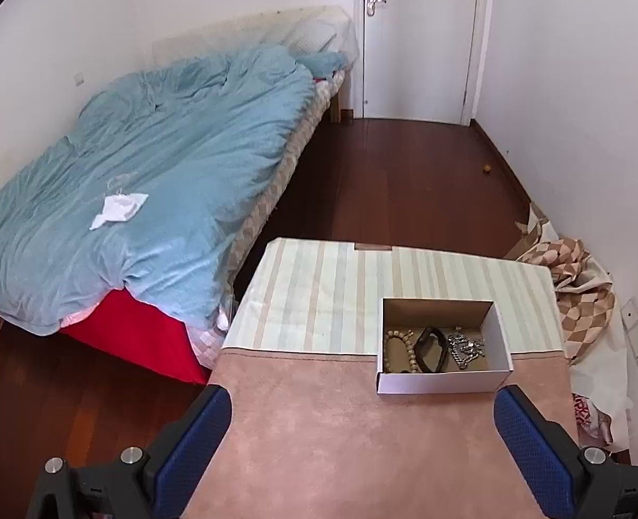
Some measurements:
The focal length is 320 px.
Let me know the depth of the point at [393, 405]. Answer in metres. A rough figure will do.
approx. 0.40 m
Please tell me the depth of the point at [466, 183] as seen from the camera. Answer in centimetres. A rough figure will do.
approx. 161 cm
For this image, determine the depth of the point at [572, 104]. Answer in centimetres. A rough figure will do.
approx. 88 cm
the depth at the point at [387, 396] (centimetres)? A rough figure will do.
approx. 41 cm
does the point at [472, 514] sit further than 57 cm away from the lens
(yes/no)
no
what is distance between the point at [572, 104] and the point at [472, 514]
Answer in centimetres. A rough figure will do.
approx. 140 cm
